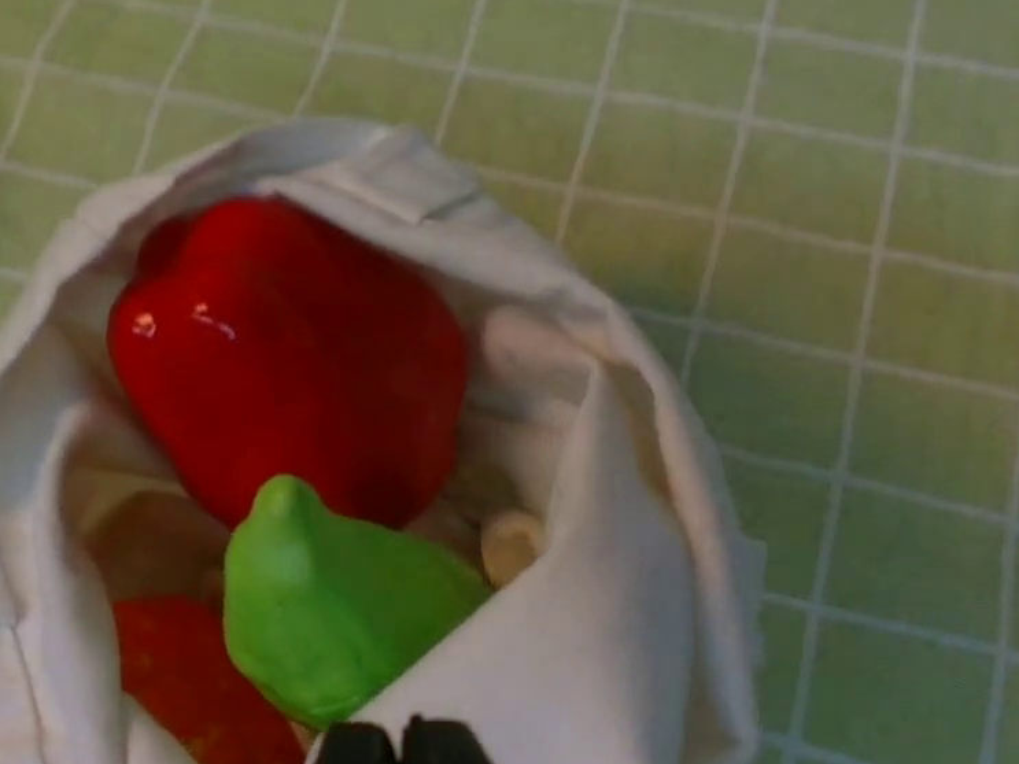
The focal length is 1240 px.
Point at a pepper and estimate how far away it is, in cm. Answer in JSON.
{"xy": [290, 357], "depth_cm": 27.2}
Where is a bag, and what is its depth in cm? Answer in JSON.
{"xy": [594, 670], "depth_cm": 20.8}
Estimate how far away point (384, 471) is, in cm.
29.1
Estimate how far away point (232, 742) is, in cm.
27.2
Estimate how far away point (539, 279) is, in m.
0.255
